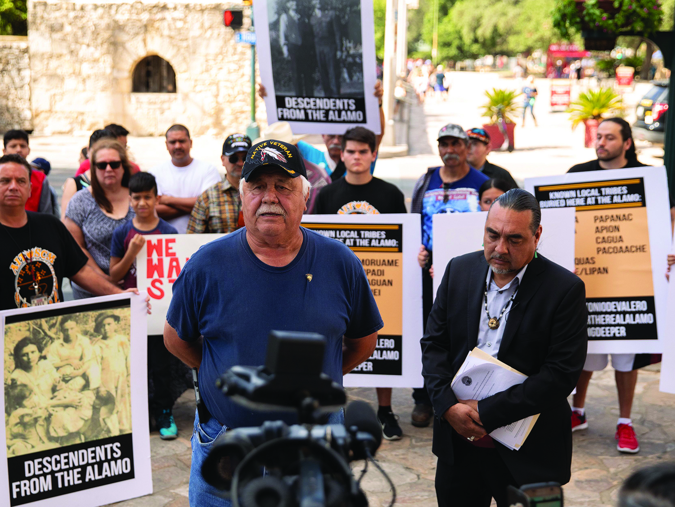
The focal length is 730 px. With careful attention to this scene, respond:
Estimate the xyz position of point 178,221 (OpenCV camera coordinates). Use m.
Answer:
(-1.40, -0.28, 6.40)

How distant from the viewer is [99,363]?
439 centimetres

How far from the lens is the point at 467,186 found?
18.3ft

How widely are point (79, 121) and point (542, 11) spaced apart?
164 feet

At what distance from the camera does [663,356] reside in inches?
192

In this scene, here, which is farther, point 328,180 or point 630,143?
point 328,180

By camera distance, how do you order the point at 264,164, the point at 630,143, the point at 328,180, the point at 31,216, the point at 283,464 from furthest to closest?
the point at 328,180 → the point at 630,143 → the point at 31,216 → the point at 264,164 → the point at 283,464

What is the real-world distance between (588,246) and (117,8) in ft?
77.8

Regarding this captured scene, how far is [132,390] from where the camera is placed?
4486 millimetres

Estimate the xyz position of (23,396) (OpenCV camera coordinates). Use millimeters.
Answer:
(-1803, 821, 4168)

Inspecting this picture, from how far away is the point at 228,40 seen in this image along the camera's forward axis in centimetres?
2549

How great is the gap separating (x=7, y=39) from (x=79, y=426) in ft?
85.7

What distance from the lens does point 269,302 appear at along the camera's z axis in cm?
259

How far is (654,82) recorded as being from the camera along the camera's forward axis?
71.3 ft

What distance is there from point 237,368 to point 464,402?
6.67ft

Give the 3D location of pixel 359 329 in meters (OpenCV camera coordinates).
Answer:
(0.09, 0.30, 2.90)

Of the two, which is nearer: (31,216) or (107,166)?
(31,216)

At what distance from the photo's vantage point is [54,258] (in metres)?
4.50

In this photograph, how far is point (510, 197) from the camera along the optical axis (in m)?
3.30

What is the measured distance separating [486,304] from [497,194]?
2104mm

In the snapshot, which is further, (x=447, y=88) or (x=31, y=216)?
(x=447, y=88)

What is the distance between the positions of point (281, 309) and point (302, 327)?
0.10 meters

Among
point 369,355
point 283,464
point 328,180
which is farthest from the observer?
point 328,180
